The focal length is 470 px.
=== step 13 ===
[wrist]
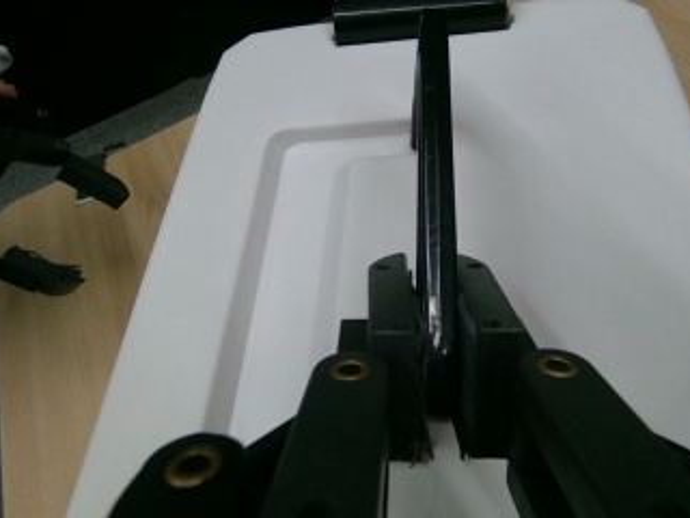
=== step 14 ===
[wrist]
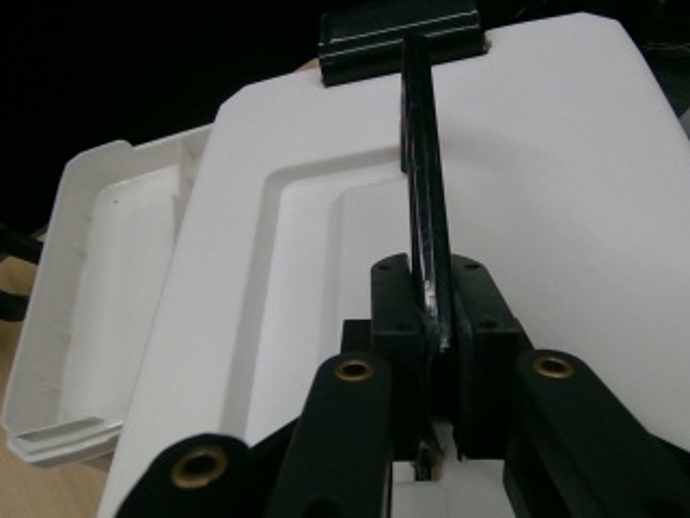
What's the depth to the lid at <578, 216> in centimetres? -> Roughly 15.7 centimeters from the viewpoint.
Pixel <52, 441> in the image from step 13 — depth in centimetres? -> About 29.9 centimeters from the camera.
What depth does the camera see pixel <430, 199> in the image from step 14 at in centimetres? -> Roughly 9.5 centimeters from the viewpoint.
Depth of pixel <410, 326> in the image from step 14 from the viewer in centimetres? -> Roughly 7.6 centimeters from the viewpoint.
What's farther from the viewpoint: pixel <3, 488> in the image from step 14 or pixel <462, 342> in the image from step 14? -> It would be pixel <3, 488> in the image from step 14.
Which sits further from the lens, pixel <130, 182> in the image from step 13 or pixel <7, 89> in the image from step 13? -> Pixel <130, 182> in the image from step 13, it's more distant.
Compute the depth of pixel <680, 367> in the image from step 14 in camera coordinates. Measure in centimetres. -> It's roughly 10.2 centimeters from the lens.
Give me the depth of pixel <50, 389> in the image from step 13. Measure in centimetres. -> Close to 31.9 centimeters.
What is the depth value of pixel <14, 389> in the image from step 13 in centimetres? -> I'd say 32.6 centimeters.
